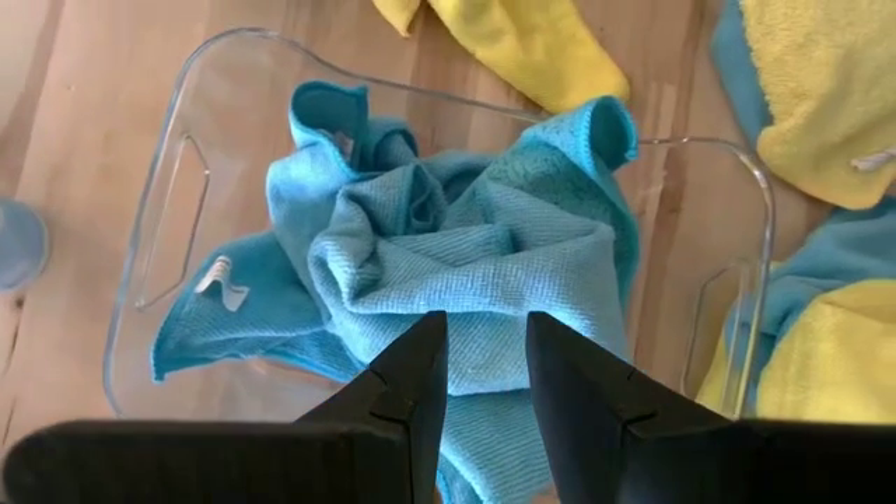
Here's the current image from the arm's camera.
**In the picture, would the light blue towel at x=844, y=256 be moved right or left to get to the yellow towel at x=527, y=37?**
left

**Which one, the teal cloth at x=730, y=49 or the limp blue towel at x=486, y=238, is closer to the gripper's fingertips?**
limp blue towel

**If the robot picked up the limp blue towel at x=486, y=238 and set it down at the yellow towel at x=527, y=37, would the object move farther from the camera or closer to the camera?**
farther

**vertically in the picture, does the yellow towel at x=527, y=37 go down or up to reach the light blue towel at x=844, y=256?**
down

